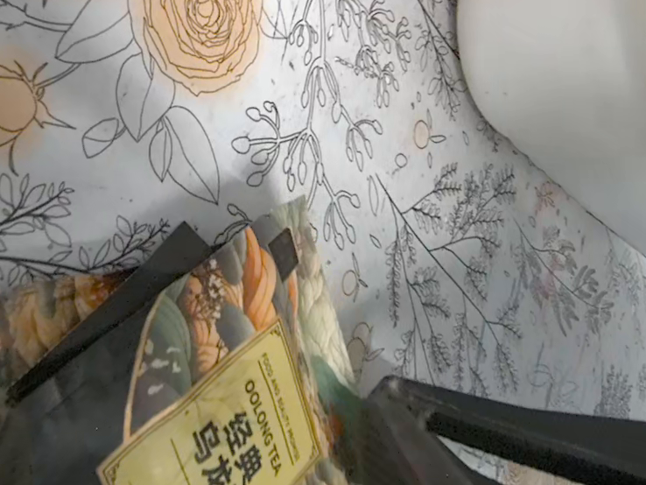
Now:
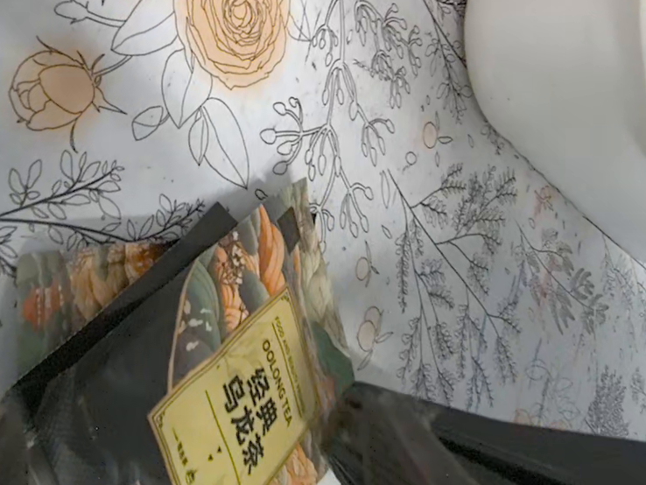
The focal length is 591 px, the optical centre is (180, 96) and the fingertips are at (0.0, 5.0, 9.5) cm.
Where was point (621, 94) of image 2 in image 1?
[627, 84]
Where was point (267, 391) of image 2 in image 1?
[249, 437]
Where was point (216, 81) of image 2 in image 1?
[180, 87]
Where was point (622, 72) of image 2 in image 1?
[629, 60]
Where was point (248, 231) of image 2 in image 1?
[230, 258]
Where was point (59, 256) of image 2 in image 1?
out of view
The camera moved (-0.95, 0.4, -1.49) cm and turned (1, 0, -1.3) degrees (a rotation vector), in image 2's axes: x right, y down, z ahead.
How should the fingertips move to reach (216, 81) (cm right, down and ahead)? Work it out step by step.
In image 1: (180, 87)
Lens distortion: small
With the camera's turn undone = (180, 87) rotated by (-1, 0, 1.3) degrees = (180, 97)
Disparity in x = 180 - 216 = -36 px
Pixels from centre = 180 - 180 = 0 px
Depth = (focal length * move right - pixels from centre * move ahead) / disparity = (591 * (-0.95) - 0 * (-1.49)) / (-36) = (-561.45 - 0) / (-36) = -561.45 / (-36) = 15.6 cm
Right of the camera = (x - centre x) * depth / focal length = (216 - 180) * 15.6 / 591 = 1.0 cm
Down from the camera = (y - centre y) * depth / focal length = (81 - 96) * 15.6 / 591 = -0.4 cm
From the fingertips = (right, down, depth) - fingertips = (1.0, -0.4, 15.6) - (0.0, 5.0, 9.5) = (1.0, -5.4, 6.1) cm
Between the fingers? no
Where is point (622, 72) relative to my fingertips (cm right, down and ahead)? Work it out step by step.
In image 1: (629, 60)
Lens distortion: small
With the camera's turn undone = (629, 60) rotated by (-1, 0, 1.3) degrees = (629, 81)
Disparity in y = 81 - 72 = 9 px, too small to triangulate
Estimated depth ≈ 16.9 cm
Right of the camera = (x - centre x) * depth / focal length = (622 - 180) * 16.9 / 591 = 12.6 cm
Down from the camera = (y - centre y) * depth / focal length = (72 - 96) * 16.9 / 591 = -0.7 cm
From the fingertips = (right, down, depth) - fingertips = (12.6, -0.7, 16.9) - (0.0, 5.0, 9.5) = (12.6, -5.7, 7.4) cm
Between the fingers? no
